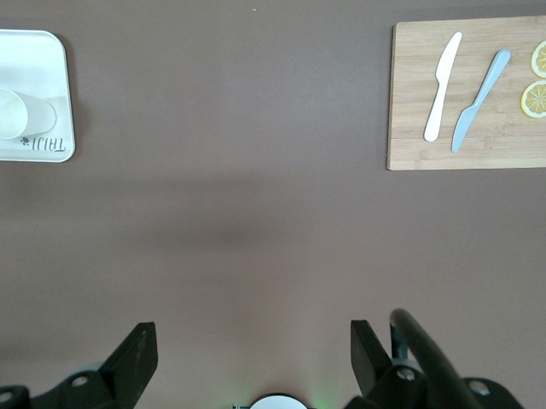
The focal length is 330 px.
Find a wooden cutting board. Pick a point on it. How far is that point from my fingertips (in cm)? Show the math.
Where the fingertips would meet: at (253, 325), depth ≈ 16.4 cm
Wooden cutting board: at (419, 128), depth ≈ 55.9 cm
Ahead = object depth − fingertip depth = 55.9 − 16.4 = 39.5 cm
Right of the fingertips ≈ 25.6 cm
Down from the fingertips ≈ -19.2 cm
Distance = √(ahead² + right² + down²) = √(39.5² + 25.6² + (-19.2)²) = 50.8 cm
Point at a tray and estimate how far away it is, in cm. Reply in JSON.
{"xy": [50, 94], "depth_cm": 57.5}
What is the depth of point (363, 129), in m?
0.576
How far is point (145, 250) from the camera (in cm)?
63.9
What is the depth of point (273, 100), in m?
0.570
